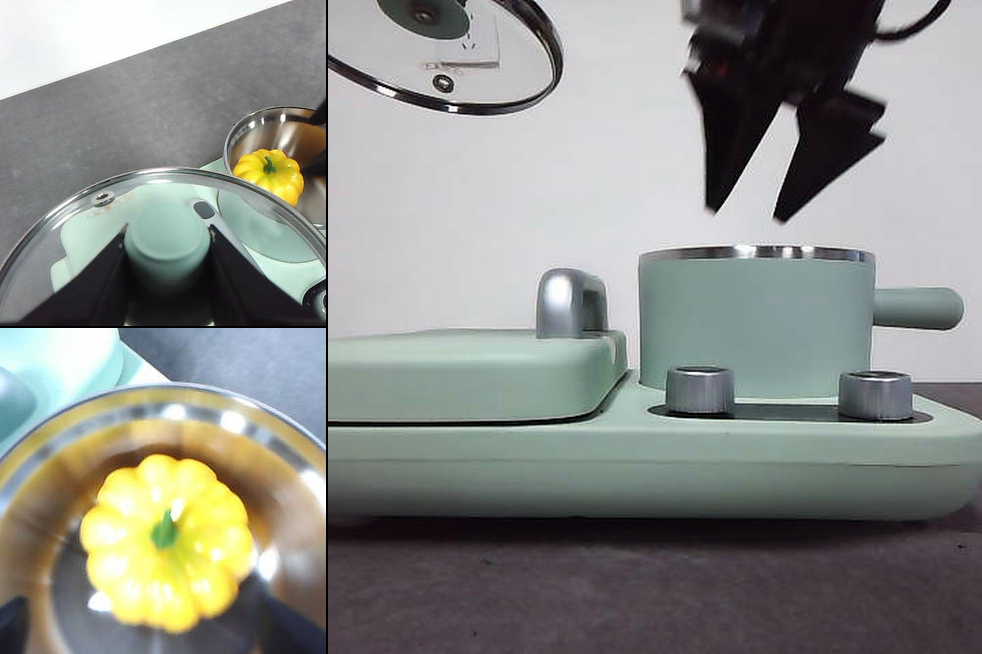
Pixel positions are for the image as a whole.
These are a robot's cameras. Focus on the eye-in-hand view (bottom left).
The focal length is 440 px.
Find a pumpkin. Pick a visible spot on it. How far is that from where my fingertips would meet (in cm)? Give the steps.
Where the fingertips would meet: pixel (144, 609), depth ~ 12.3 cm
Pumpkin: pixel (168, 541), depth ~ 18.3 cm
Ahead = object depth - fingertip depth = 18.3 - 12.3 = 6.0 cm
Right of the fingertips ~ 1.1 cm
Down from the fingertips ~ -1.4 cm
Distance = sqrt(ahead**2 + right**2 + down**2) = sqrt(6.0**2 + 1.1**2 + (-1.4)**2) = 6.3 cm
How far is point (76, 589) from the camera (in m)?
0.217
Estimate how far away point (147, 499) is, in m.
0.189
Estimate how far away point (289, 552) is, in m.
0.179
